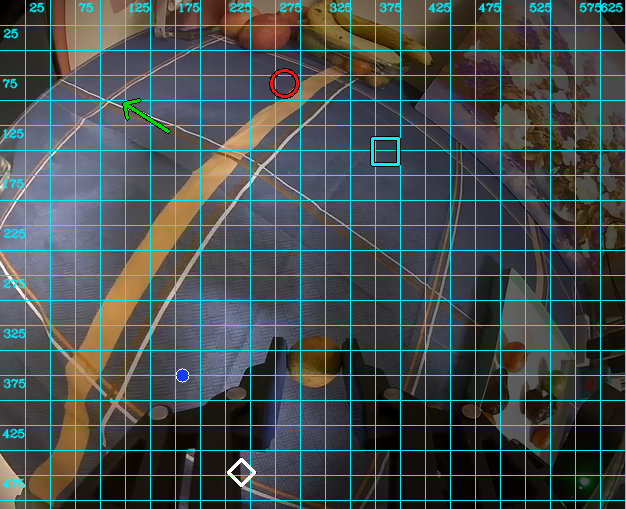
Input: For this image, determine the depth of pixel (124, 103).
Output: 7.9 inches
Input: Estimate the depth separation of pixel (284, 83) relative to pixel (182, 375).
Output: 5.4 inches
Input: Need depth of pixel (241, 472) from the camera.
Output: 4.7 inches
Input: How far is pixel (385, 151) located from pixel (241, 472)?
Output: 12.8 inches
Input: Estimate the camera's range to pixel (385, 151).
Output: 10.6 inches
